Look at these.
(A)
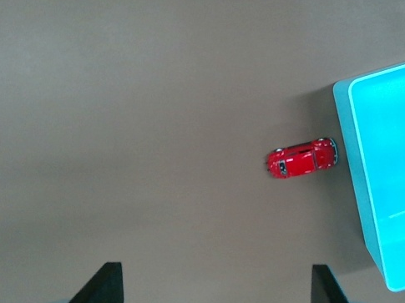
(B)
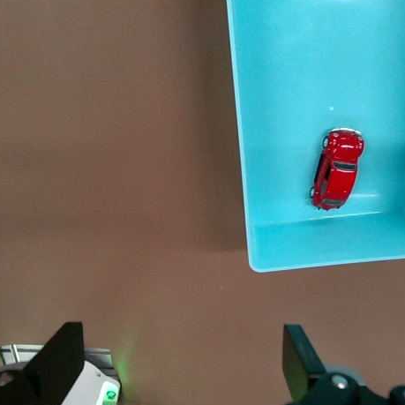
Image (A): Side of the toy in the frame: right.
